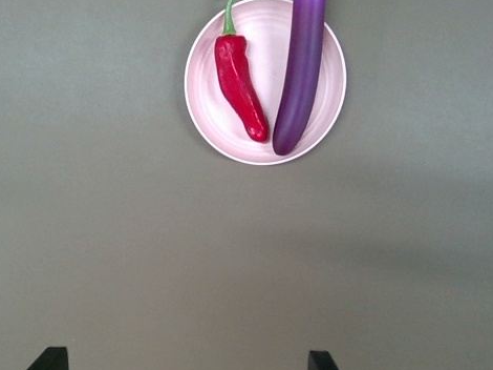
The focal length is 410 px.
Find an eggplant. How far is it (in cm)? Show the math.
Location: (305, 52)
Endpoints: (287, 57), (320, 61)
Size in pixels = √((320 - 287)² + (61 - 57)²) = 33 px
Real size ≈ 3.6 cm
Depth = focal length · real size / size in pixels = 410 · 3.6 / 33 = 44.7 cm
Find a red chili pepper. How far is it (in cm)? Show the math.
Location: (237, 88)
Endpoints: (226, 7), (249, 136)
Size in pixels = √((249 - 226)² + (136 - 7)²) = 131 px
Real size ≈ 15.1 cm
Depth = focal length · real size / size in pixels = 410 · 15.1 / 131 = 47.3 cm
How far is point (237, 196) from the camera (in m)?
0.560
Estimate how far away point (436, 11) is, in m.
0.493
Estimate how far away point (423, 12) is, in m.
0.494
